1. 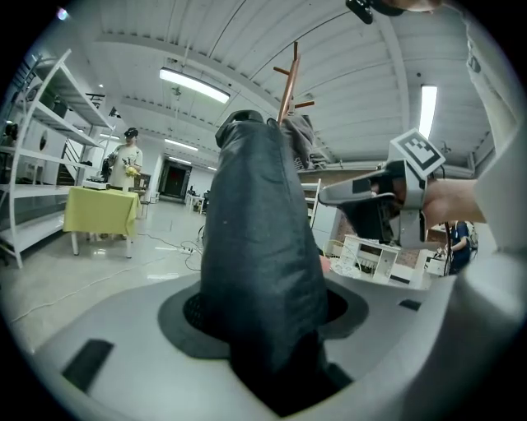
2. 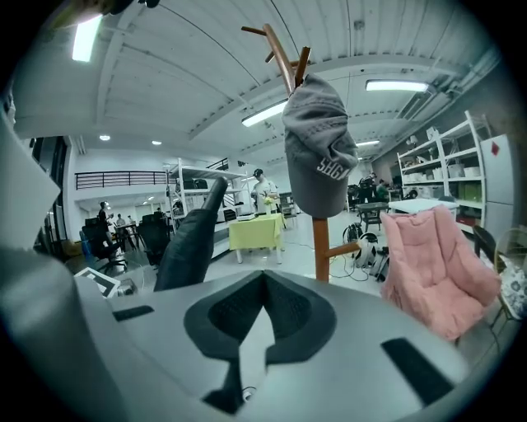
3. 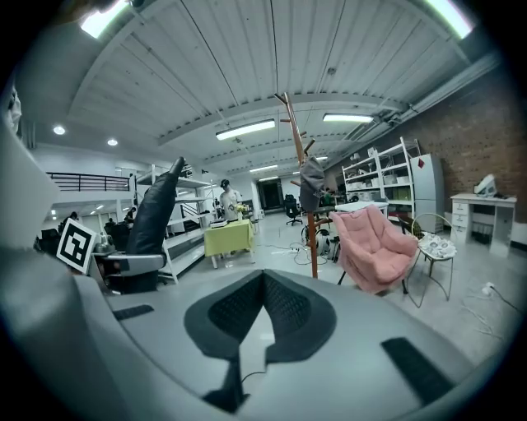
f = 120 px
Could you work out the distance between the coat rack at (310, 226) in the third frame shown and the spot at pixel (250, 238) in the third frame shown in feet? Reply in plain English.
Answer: The estimated distance from the spot at pixel (250, 238) in the third frame shown to the coat rack at (310, 226) in the third frame shown is 5 feet.
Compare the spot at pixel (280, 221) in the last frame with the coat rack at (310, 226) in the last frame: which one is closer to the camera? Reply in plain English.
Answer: Looking at the spot at pixel (280, 221) in the last frame and the coat rack at (310, 226) in the last frame, what sits nearer the lens is the coat rack at (310, 226) in the last frame.
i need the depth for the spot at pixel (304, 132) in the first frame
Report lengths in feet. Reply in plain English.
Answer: Seen from the camera, the spot at pixel (304, 132) in the first frame lies at a depth of 1 foot.
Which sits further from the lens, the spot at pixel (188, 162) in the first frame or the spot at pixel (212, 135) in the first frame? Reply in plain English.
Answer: Of the spot at pixel (212, 135) in the first frame and the spot at pixel (188, 162) in the first frame, the one farther from the camera is the spot at pixel (188, 162) in the first frame.
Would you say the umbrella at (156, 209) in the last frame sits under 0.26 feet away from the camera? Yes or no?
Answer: no
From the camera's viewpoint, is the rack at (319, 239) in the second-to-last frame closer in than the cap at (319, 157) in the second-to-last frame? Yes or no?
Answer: no
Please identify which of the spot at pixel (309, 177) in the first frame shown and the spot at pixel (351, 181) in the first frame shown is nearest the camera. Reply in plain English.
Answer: Checking the spot at pixel (309, 177) in the first frame shown against the spot at pixel (351, 181) in the first frame shown, the one with less depth is the spot at pixel (351, 181) in the first frame shown.
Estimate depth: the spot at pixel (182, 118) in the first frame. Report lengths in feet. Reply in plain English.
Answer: The depth of the spot at pixel (182, 118) in the first frame is 8 feet.
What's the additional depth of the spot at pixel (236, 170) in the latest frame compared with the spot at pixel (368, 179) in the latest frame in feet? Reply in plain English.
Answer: The range offset of the spot at pixel (236, 170) in the latest frame beyond the spot at pixel (368, 179) in the latest frame is 6 feet.
